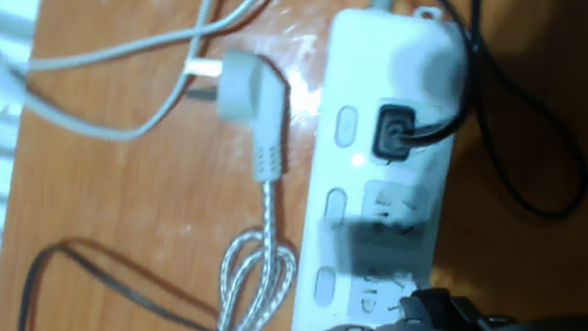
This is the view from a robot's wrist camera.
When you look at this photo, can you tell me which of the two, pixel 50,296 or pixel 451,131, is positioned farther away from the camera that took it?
It's pixel 50,296.
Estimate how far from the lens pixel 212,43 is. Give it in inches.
Its depth is about 12.5 in.
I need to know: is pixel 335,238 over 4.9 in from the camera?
yes
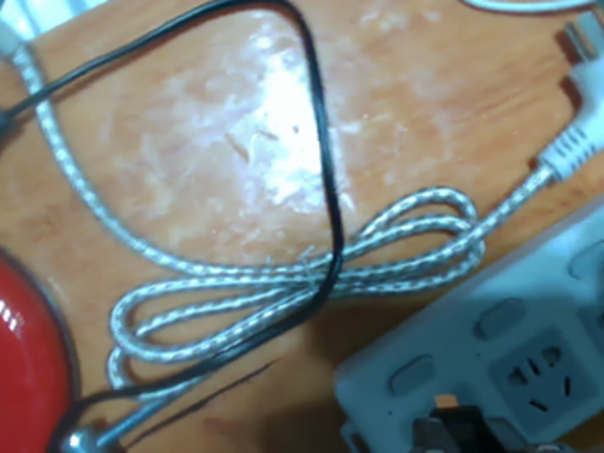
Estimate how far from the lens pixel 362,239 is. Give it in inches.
Its depth is about 12.7 in.
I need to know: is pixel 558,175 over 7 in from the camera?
yes
